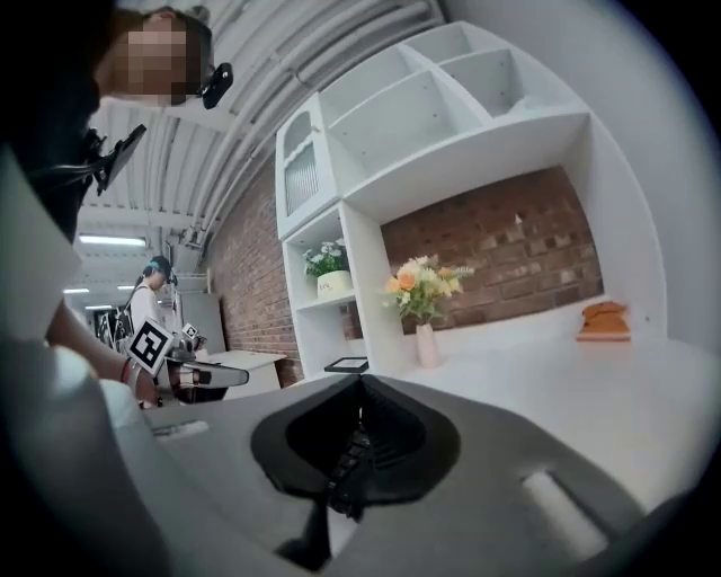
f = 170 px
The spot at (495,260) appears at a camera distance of 49.7 centimeters.
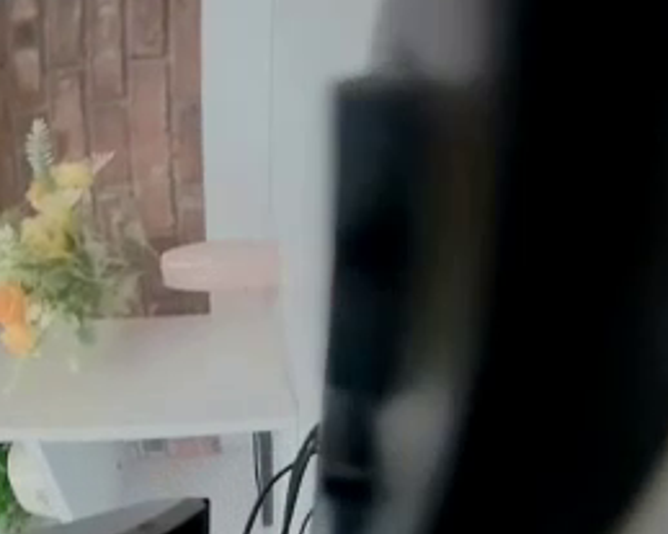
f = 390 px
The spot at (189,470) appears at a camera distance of 55.7 centimeters.
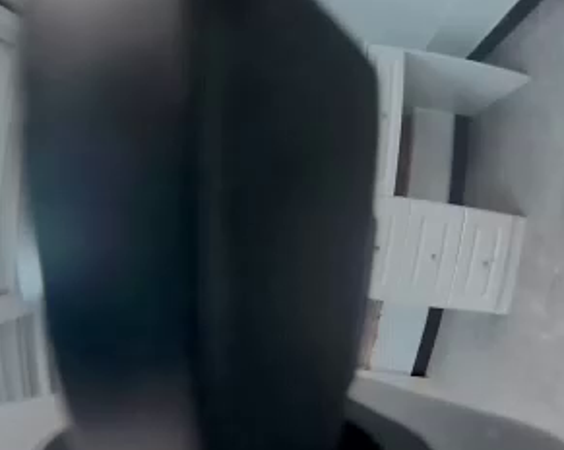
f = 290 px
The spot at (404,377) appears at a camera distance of 164.4 centimeters.
